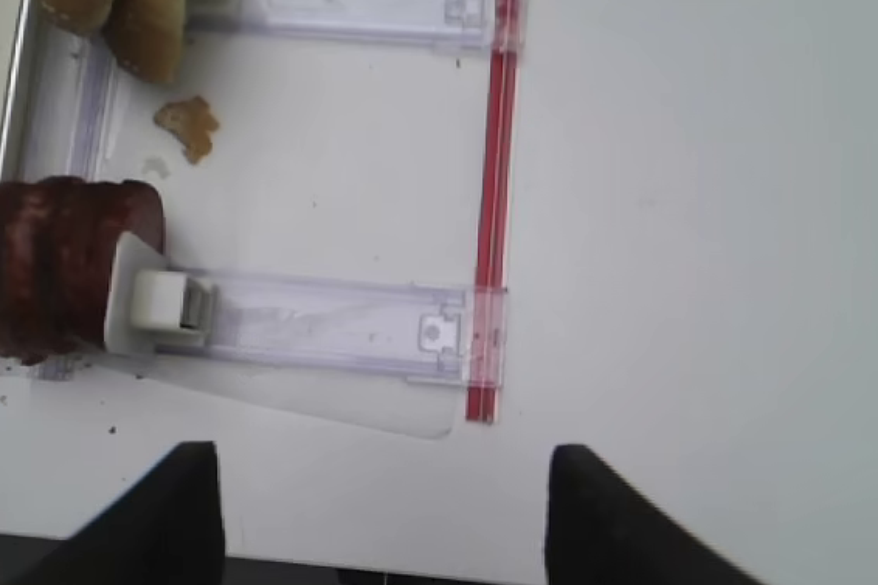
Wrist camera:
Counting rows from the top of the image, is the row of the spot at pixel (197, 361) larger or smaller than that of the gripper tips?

smaller

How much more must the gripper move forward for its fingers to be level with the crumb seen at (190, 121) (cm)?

20.7 centimeters

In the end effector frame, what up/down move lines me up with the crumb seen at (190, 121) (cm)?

2.7 centimeters up

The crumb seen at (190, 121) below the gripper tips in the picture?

no

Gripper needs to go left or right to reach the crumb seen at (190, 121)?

left

